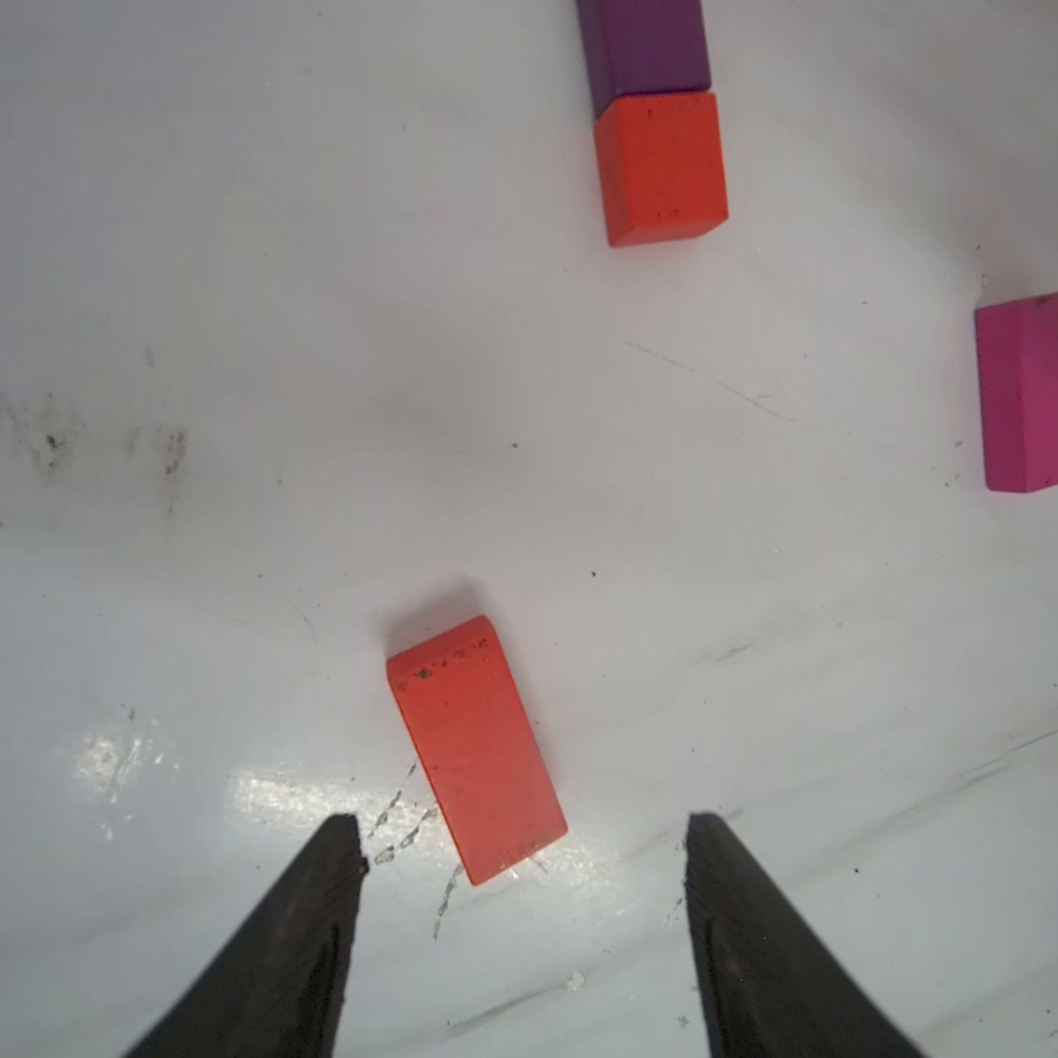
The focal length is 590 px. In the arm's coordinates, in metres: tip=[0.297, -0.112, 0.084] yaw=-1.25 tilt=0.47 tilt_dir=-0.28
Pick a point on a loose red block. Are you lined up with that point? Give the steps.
Loose red block: pixel (476, 747)
Going straight down, the gripper lands at: (462, 707)
Error right in the picture: about 0.004 m
Error up in the picture: about -0.011 m
Picture right, in the arm's axes = (cos(yaw), sin(yaw)) = (cos(-1.25), sin(-1.25)) = (0.315, -0.949)
Picture up, in the arm's axes = (-sin(yaw), cos(yaw)) = (0.949, 0.315)
Move = error right * picture right + error up * picture up = 0.004 * (0.315, -0.949) + (-0.011) * (0.949, 0.315) = (-0.009, -0.007) m
Target = tip + move = (0.297, -0.112) + (-0.009, -0.007) = (0.288, -0.119) m
Length of the move = sqrt((-0.009)^2 + (-0.007)^2) = 0.011 m
Lined up (within 0.02 m)? 0.011 < 0.02, so yes
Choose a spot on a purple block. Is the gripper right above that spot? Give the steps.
Purple block: pixel (644, 46)
Going straight down, the gripper lands at: (462, 707)
Error right in the picture: about 0.049 m
Error up in the picture: about 0.156 m
Picture right, in the arm's axes = (cos(yaw), sin(yaw)) = (cos(-1.25), sin(-1.25)) = (0.315, -0.949)
Picture up, in the arm's axes = (-sin(yaw), cos(yaw)) = (0.949, 0.315)
Move = error right * picture right + error up * picture up = 0.049 * (0.315, -0.949) + 0.156 * (0.949, 0.315) = (0.163, 0.003) m
Target = tip + move = (0.297, -0.112) + (0.163, 0.003) = (0.460, -0.109) m
Length of the move = sqrt(0.163^2 + 0.003^2) = 0.163 m
Lined up (within 0.02 m)? 0.163 >= 0.02, so no
